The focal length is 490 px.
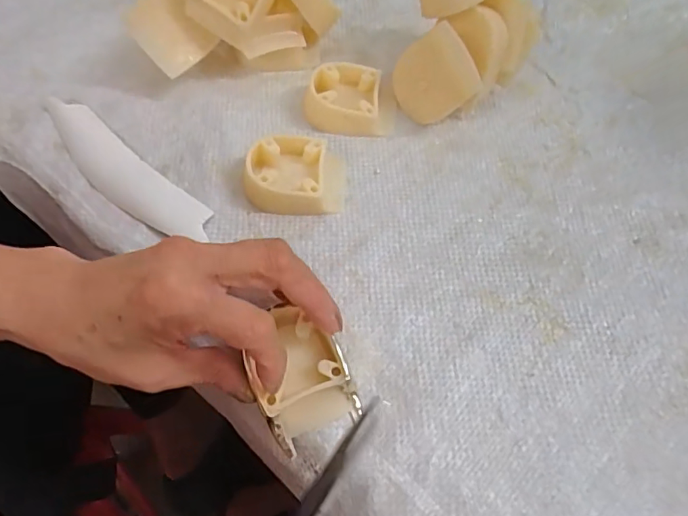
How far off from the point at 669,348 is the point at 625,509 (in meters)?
0.091

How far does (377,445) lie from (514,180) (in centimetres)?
18.7

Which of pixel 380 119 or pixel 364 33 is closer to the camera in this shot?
pixel 380 119

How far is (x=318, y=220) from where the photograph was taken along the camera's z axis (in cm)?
29.8

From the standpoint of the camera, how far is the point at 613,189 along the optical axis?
0.316 meters

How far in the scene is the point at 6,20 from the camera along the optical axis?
37.4cm

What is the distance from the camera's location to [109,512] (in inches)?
17.03

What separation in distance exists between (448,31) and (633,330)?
0.202 meters

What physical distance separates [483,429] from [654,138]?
9.54 inches

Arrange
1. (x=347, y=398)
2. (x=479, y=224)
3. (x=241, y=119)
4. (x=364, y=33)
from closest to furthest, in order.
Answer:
(x=347, y=398)
(x=479, y=224)
(x=241, y=119)
(x=364, y=33)

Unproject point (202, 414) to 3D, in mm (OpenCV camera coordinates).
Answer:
(-190, 210, 652)

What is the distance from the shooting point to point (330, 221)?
299 millimetres

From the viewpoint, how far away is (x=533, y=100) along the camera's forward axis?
0.349 meters

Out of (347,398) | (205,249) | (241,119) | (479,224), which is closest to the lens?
(205,249)

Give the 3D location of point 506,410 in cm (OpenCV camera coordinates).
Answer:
(8.3, 7.8, 24.8)

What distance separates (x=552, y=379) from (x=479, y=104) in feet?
0.639

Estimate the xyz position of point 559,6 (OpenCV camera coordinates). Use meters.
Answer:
(0.173, -0.201, 0.390)

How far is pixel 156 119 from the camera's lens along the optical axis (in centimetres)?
33.0

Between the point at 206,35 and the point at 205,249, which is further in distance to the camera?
the point at 206,35

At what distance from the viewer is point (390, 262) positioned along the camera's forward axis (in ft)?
0.944

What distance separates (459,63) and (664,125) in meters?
0.162

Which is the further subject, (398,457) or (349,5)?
(349,5)

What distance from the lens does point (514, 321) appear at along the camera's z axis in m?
0.271
